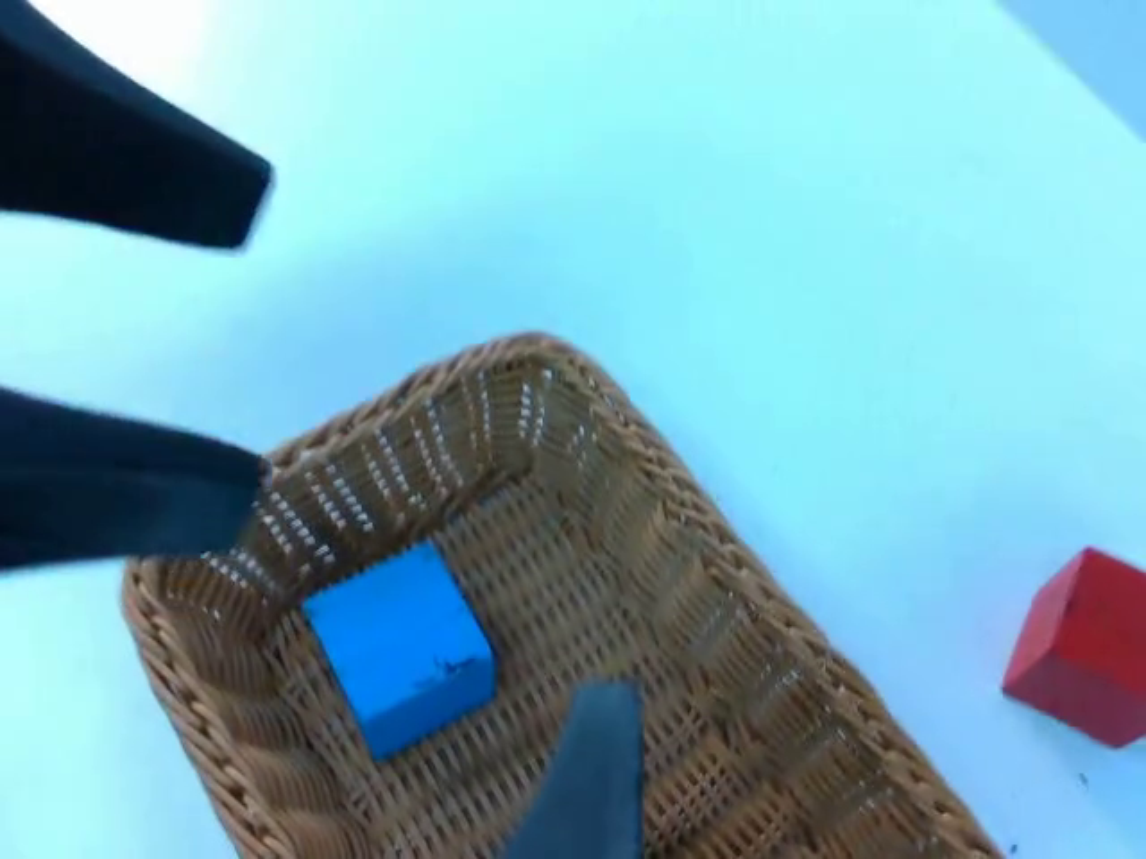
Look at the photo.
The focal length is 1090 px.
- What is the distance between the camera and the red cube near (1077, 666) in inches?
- Approximately 15.4 inches
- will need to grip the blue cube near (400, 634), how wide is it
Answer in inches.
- Approximately 1.9 inches
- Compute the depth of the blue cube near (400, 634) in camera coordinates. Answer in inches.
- Approximately 14.7 inches
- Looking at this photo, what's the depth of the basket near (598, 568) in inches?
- Approximately 17.5 inches
